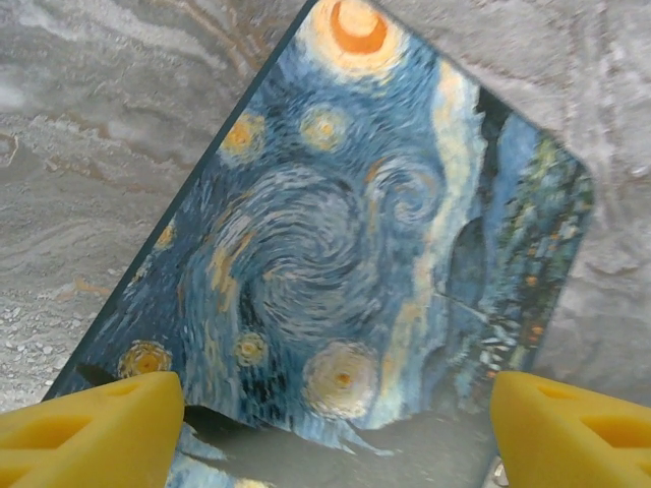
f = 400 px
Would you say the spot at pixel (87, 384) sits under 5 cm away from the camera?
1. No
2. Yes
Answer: 1. No
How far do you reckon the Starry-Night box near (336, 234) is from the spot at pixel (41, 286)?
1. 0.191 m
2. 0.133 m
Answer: 2. 0.133 m
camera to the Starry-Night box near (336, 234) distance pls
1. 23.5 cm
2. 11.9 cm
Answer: 2. 11.9 cm
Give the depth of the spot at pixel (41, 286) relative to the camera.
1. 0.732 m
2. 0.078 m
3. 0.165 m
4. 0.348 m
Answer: 3. 0.165 m
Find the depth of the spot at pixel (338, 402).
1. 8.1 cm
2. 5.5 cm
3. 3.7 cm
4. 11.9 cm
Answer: 4. 11.9 cm
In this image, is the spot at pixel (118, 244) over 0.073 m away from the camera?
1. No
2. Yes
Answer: 2. Yes
